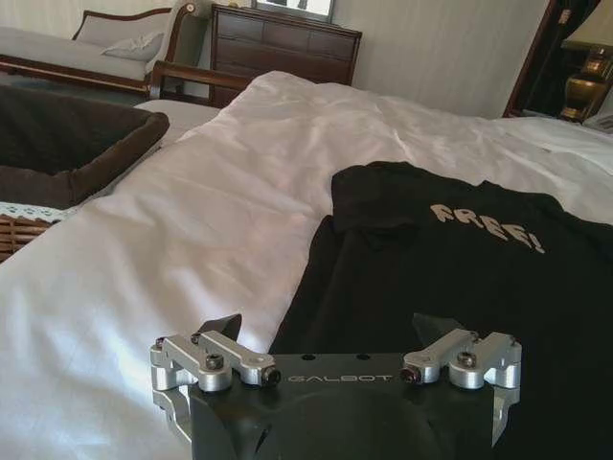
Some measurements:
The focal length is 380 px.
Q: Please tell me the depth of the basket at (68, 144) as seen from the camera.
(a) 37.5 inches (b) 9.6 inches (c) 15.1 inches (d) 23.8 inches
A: (d) 23.8 inches
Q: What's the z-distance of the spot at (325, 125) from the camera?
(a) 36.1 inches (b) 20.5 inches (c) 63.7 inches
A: (a) 36.1 inches
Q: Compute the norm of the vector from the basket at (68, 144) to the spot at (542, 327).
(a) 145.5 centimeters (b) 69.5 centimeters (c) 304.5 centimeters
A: (b) 69.5 centimeters
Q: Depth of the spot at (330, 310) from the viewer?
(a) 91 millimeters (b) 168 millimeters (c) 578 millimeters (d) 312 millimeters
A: (d) 312 millimeters
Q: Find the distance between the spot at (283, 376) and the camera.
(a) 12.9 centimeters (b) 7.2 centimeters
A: (a) 12.9 centimeters
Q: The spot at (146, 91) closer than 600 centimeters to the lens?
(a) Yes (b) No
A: (a) Yes
